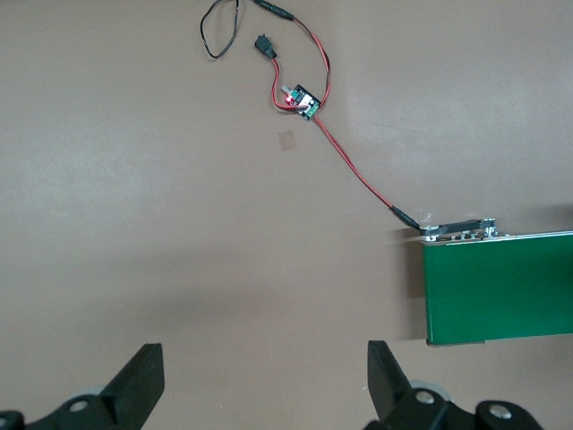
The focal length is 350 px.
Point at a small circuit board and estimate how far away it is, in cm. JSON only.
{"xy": [297, 98], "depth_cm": 54.1}
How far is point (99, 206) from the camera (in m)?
0.57
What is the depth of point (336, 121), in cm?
55.1
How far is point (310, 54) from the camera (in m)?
0.54
